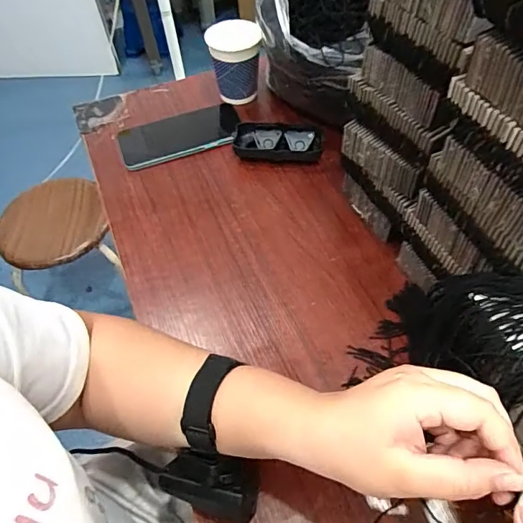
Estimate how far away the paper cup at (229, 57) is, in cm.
60.6
